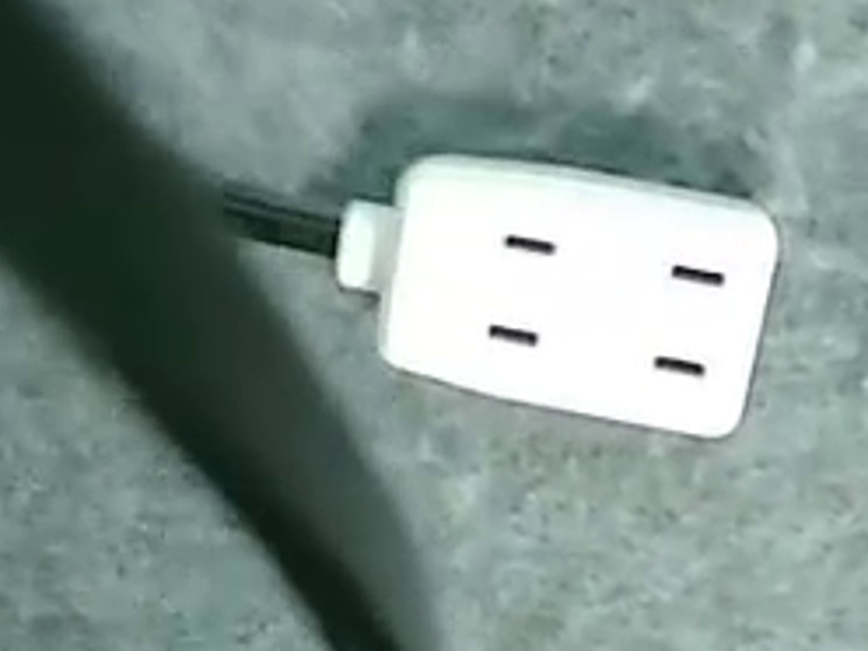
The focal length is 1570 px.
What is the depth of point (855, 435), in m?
0.219
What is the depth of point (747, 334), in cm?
20.0
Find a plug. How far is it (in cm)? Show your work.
Pixel: (537, 285)
Endpoints: (337, 242), (759, 327)
Size in pixels = √((759 - 337)² + (327 - 242)²) = 430 px
Actual size ≈ 5.7 cm
Distance = focal length × actual size / size in pixels = 1570 × 5.7 / 430 = 20.8 cm
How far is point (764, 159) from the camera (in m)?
0.210
